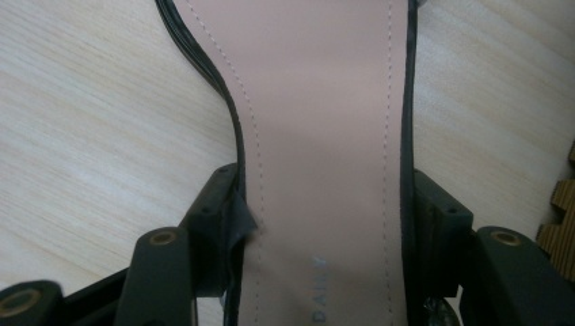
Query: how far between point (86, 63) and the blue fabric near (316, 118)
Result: I can't tell, because I don't see any blue fabric.
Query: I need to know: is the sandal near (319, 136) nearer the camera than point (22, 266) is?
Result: yes
